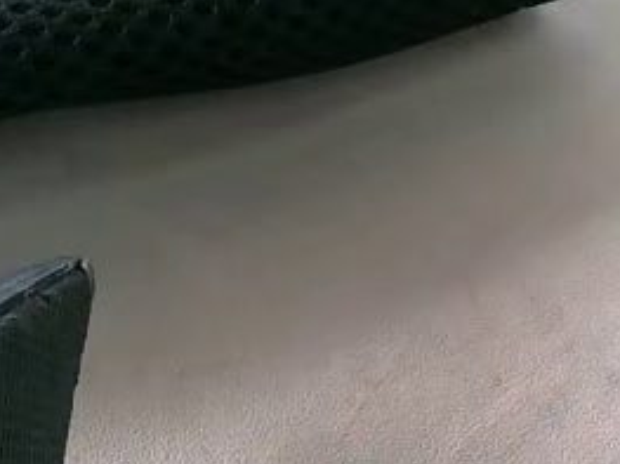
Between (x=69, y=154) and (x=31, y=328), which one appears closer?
(x=31, y=328)

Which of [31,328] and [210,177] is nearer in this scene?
[31,328]

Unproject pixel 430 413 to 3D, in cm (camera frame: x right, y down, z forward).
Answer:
(1.6, 2.5, 12.7)

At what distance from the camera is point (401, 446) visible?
0.409 feet

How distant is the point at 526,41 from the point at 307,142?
0.163ft

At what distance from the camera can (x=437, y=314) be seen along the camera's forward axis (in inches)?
5.36

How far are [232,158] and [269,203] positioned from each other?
1.2 centimetres

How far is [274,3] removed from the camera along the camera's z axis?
0.145m

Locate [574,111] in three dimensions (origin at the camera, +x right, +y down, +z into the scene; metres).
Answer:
(0.046, -0.021, 0.163)

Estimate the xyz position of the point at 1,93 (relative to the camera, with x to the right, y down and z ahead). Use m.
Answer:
(-0.044, -0.020, 0.133)

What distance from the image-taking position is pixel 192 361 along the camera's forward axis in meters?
0.130

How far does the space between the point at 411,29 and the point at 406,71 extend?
0.037 feet

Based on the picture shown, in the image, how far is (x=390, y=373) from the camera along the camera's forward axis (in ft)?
0.429

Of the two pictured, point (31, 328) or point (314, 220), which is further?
point (314, 220)

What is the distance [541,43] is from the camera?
17.5cm

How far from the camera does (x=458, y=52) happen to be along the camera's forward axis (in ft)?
0.566

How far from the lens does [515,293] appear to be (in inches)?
5.46

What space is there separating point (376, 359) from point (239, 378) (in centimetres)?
1.9

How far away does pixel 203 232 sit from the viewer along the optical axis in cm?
14.3

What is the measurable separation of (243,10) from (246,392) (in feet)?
0.191
